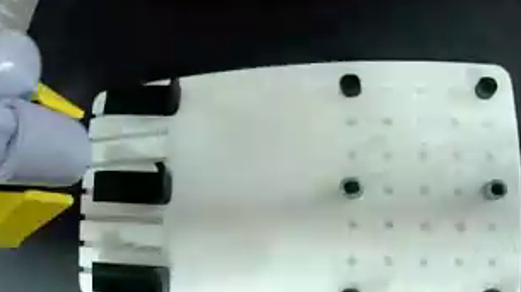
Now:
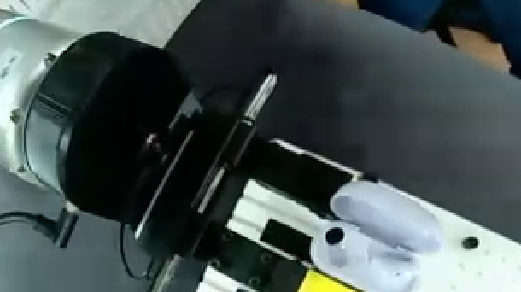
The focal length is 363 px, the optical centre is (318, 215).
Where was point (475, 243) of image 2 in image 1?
[357, 82]
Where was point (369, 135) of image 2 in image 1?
[192, 32]
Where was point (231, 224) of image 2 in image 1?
[82, 202]
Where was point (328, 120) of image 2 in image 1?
[148, 43]
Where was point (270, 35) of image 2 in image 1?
[87, 3]
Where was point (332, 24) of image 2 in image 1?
out of view
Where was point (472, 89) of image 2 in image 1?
out of view
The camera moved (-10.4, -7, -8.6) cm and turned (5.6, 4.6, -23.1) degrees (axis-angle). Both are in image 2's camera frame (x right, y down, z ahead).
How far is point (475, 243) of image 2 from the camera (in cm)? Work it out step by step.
In image 1: (357, 82)
Lens distortion: too large to triangulate
Depth ~ 29.1 cm
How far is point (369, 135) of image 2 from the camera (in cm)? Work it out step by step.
In image 1: (192, 32)
Lens distortion: too large to triangulate
Depth ~ 32.9 cm
